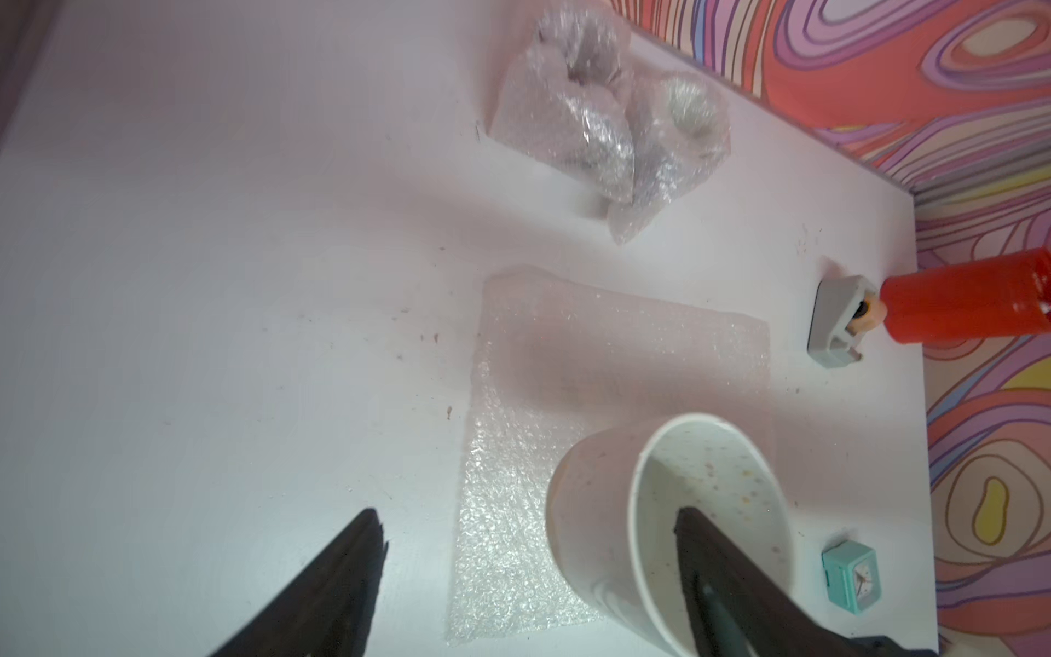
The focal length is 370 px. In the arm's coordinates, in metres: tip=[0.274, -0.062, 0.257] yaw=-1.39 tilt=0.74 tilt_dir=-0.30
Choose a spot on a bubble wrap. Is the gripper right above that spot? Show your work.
Bubble wrap: pixel (589, 359)
Spot straight below the gripper: (417, 433)
Offset right in the image ≈ 0.168 m
Offset up in the image ≈ 0.064 m
Image right, in the arm's axes = (cos(yaw), sin(yaw)) = (cos(-1.39), sin(-1.39)) = (0.180, -0.984)
Image up, in the arm's axes = (-sin(yaw), cos(yaw)) = (0.984, 0.180)
Move = offset right * image right + offset up * image up = 0.168 * (0.180, -0.984) + 0.064 * (0.984, 0.180) = (0.093, -0.154) m
New position = tip + move = (0.274, -0.062) + (0.093, -0.154) = (0.367, -0.216) m
Length of the move = sqrt(0.093^2 + (-0.154)^2) = 0.180 m
Lined up (within 0.02 m)? 0.180 >= 0.02, so no
